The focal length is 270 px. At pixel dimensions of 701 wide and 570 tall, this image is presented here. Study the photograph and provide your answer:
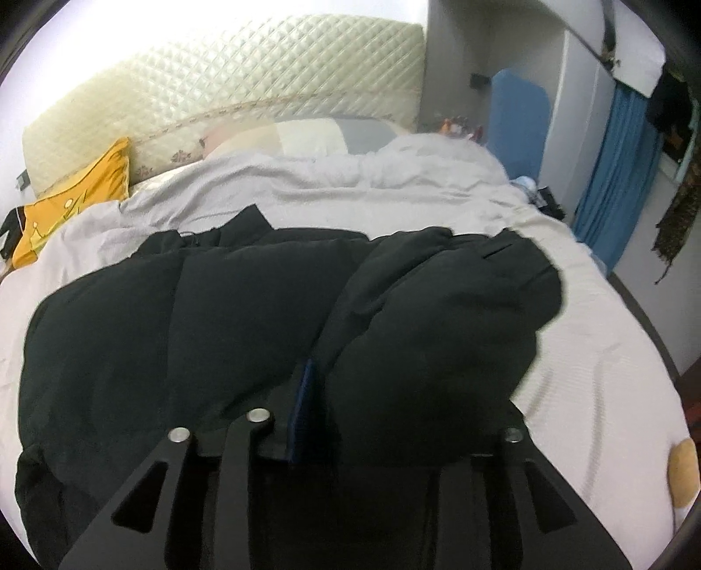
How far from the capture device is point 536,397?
0.24 m

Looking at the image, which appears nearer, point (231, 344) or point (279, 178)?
point (231, 344)

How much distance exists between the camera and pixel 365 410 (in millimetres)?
85

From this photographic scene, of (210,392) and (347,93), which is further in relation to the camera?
(347,93)

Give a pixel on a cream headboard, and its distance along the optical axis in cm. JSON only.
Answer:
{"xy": [228, 97], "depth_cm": 68.9}

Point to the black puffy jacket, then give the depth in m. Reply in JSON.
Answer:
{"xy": [184, 333], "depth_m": 0.136}

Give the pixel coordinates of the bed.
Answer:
[583,373]

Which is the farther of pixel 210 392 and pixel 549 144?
pixel 549 144

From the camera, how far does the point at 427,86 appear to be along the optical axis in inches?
34.67

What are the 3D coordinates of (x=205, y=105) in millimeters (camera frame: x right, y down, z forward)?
(-491, -667, 678)

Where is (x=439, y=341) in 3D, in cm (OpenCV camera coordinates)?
(3.0, 1.4, 8.3)

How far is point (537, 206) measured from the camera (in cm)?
74.5

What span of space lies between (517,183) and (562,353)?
77.9 cm

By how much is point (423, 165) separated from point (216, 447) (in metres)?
0.67

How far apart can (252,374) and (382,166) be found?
1.828ft

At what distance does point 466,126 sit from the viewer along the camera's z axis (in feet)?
3.45

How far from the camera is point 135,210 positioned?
406 millimetres

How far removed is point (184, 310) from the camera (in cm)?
14.2

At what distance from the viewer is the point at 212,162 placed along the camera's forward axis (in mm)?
479

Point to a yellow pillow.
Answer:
(70, 202)

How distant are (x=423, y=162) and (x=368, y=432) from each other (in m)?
0.65
